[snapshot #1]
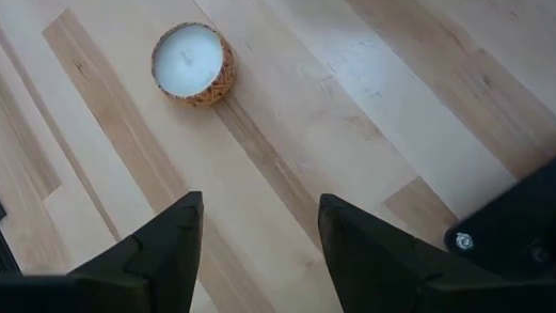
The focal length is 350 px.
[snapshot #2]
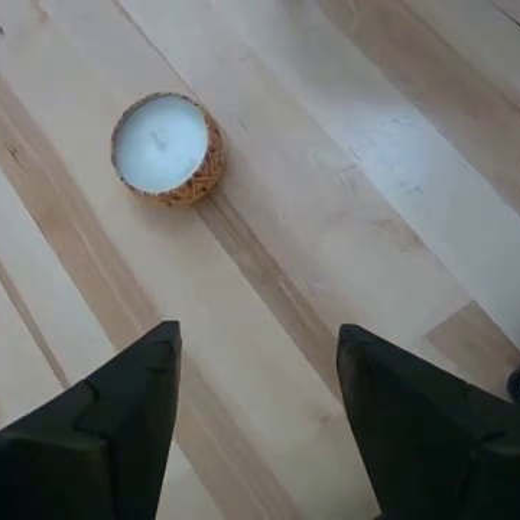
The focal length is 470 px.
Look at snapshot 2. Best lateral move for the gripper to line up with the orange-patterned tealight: left.
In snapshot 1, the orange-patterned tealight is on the left.
